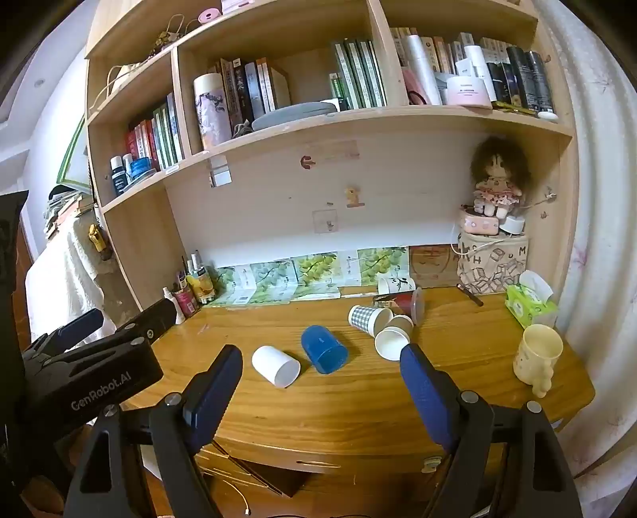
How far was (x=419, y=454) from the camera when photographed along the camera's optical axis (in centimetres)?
28.1

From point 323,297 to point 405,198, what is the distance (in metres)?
0.375

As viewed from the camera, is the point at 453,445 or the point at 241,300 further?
the point at 241,300

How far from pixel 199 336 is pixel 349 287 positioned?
0.484 meters

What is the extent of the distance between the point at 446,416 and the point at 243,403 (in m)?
0.452

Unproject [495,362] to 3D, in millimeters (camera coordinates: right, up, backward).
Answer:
(347, -162, -381)

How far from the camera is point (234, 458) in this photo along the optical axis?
487mm

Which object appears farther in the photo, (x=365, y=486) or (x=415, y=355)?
(x=365, y=486)

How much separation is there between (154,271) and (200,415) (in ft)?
2.626

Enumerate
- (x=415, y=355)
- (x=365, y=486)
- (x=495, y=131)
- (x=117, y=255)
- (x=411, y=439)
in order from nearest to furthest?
(x=415, y=355)
(x=411, y=439)
(x=495, y=131)
(x=117, y=255)
(x=365, y=486)

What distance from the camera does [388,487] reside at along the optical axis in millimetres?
706

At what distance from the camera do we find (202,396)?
7.5 cm

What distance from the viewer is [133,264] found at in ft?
1.935

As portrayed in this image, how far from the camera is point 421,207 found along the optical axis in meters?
0.638

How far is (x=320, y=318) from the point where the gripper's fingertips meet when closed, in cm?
51.4

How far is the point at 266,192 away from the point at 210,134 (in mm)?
324

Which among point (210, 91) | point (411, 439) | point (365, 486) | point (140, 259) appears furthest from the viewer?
point (365, 486)

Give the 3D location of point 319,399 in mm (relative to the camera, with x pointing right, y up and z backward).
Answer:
(-6, -215, -414)

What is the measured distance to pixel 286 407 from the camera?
0.409 m

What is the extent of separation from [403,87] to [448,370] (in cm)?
49.9

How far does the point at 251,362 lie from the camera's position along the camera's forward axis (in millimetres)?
530

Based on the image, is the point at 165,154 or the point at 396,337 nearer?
the point at 396,337

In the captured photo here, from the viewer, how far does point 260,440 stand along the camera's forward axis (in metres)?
0.346

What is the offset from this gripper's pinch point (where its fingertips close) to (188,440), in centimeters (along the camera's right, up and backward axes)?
(-4.4, -1.5, 7.1)

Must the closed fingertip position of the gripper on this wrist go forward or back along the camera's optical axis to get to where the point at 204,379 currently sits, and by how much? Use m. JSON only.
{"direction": "back", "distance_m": 0.044}

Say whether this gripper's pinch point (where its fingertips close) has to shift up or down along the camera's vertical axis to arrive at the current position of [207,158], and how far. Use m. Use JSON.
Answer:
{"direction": "up", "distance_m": 0.264}

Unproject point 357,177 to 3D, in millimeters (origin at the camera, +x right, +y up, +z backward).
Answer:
(97, 289, -632)
